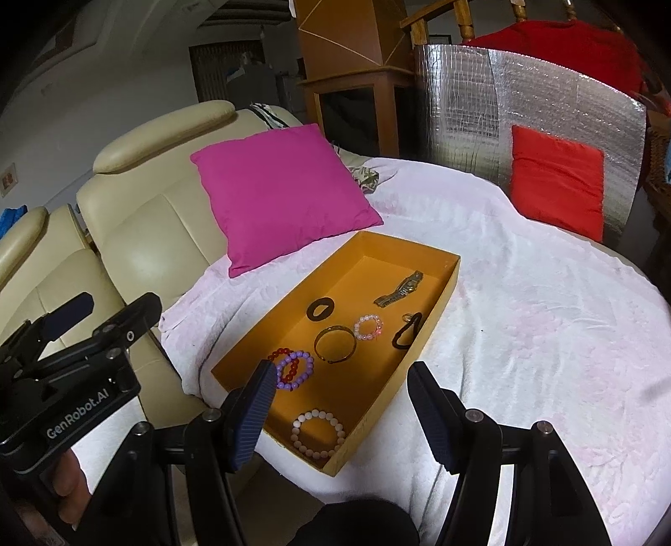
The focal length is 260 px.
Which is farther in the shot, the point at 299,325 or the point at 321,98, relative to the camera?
the point at 321,98

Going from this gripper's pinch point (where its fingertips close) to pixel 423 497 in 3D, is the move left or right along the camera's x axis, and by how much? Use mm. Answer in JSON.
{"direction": "right", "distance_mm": 90}

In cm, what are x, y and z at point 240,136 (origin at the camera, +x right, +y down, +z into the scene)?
(-33.2, -53.5, 69.5)

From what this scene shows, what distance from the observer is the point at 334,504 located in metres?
0.225

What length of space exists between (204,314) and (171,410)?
0.206 metres

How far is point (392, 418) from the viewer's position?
274mm

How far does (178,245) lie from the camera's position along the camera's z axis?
1.679 ft

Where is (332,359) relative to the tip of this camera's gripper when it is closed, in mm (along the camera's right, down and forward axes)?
(-10, 49, 213)

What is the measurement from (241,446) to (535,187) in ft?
3.204

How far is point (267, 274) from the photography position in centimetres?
51.7

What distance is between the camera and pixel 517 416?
9.21 inches

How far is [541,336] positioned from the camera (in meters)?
0.304

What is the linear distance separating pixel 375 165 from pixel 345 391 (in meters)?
0.699

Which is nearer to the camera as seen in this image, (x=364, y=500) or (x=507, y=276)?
(x=364, y=500)

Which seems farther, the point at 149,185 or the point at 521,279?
the point at 149,185

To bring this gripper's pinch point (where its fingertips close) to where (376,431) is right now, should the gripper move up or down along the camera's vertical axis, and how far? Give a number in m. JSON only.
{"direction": "down", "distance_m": 0.119}

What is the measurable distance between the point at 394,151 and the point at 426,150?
21.3 cm

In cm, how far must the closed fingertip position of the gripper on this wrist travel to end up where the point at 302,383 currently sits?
21.2

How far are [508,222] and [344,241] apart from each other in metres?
0.420

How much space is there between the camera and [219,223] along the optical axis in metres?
0.520

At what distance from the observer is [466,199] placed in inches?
23.37

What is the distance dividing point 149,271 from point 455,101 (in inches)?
46.82

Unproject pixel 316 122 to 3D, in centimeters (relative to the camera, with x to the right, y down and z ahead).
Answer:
(-9.8, -75.9, 93.7)

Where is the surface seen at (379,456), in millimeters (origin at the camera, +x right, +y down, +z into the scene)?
(45, 179, 247)

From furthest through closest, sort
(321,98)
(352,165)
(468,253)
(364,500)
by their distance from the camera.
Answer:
(321,98) > (352,165) > (468,253) > (364,500)

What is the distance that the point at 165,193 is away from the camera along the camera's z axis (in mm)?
520

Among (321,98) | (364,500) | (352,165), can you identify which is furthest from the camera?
(321,98)
